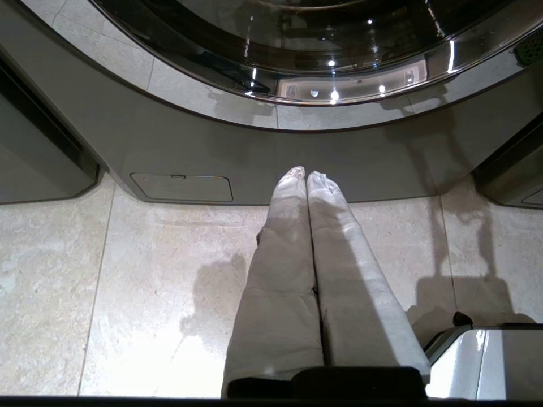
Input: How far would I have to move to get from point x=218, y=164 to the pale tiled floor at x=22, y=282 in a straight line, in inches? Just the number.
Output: 17.4
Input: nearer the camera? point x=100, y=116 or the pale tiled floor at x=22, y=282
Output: point x=100, y=116
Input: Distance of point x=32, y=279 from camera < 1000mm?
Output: Yes.
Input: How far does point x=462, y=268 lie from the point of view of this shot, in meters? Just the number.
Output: 0.712
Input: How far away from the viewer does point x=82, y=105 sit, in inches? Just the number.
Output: 17.0
